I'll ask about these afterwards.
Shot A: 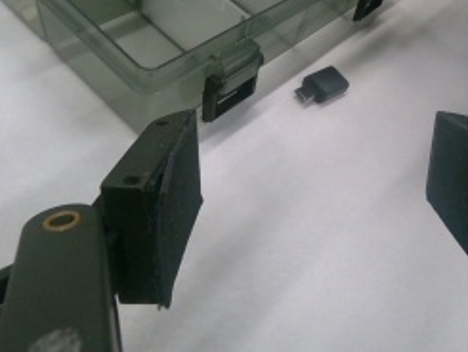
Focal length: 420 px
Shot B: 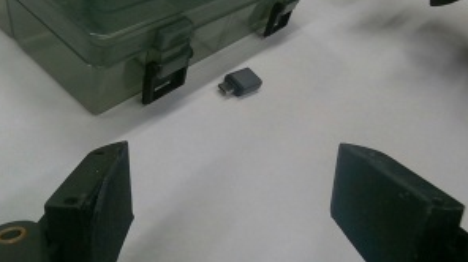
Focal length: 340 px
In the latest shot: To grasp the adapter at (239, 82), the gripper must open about 0.015 meters.
